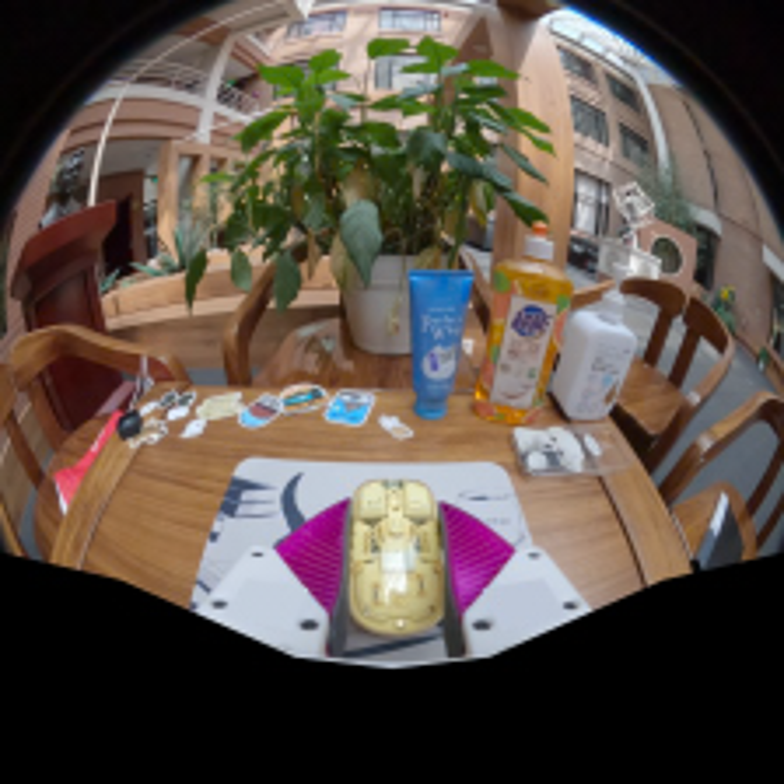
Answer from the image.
Operator: How wide does the blue container @ (439,299) measure?
[1] 0.43 metres
[2] 0.20 metres
[3] 0.05 metres
[4] 0.10 metres
Robot: [3] 0.05 metres
Operator: distance the potted plant @ (386,201) and the blue container @ (439,299)
[1] 0.54 metres
[2] 2.18 metres
[3] 4.35 metres
[4] 1.09 metres
Robot: [1] 0.54 metres
Operator: Give the depth of the potted plant @ (386,201) relative to the camera.
[1] 1.42 metres
[2] 0.65 metres
[3] 3.10 metres
Robot: [2] 0.65 metres
